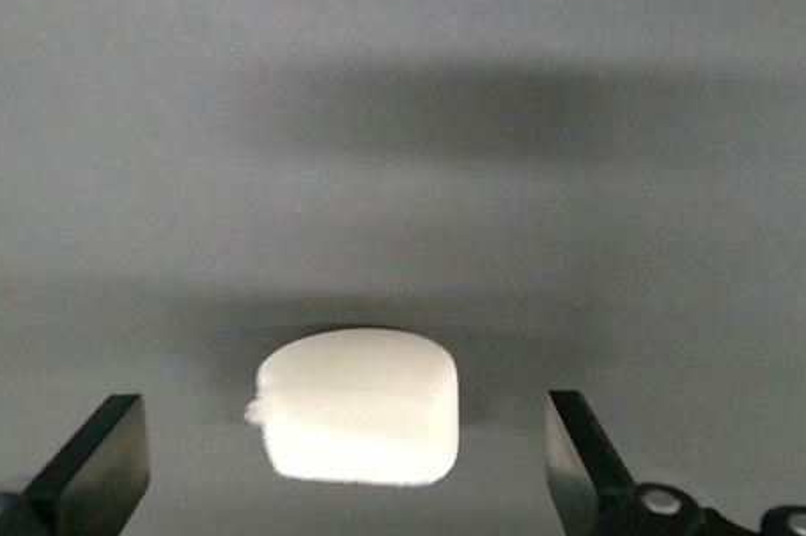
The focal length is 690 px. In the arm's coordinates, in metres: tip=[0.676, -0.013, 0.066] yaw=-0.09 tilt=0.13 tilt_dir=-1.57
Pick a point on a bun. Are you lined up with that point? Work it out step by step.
Bun: at (360, 404)
Where the gripper would land: (358, 309)
Offset right in the picture ≈ 0.001 m
Offset up in the picture ≈ -0.015 m
Picture right, in the arm's axes = (cos(yaw), sin(yaw)) = (cos(-0.09), sin(-0.09)) = (0.996, -0.090)
Picture up, in the arm's axes = (-sin(yaw), cos(yaw)) = (0.090, 0.996)
Move = offset right × picture right + offset up × picture up = 0.001 × (0.996, -0.090) + (-0.015) × (0.090, 0.996) = (0.000, -0.015) m
Target = tip + move = (0.676, -0.013) + (0.000, -0.015) = (0.676, -0.028) m
Distance to move = √(0.000² + (-0.015)²) = 0.015 m
Lined up (within 0.02 m)? 0.015 < 0.02, so yes
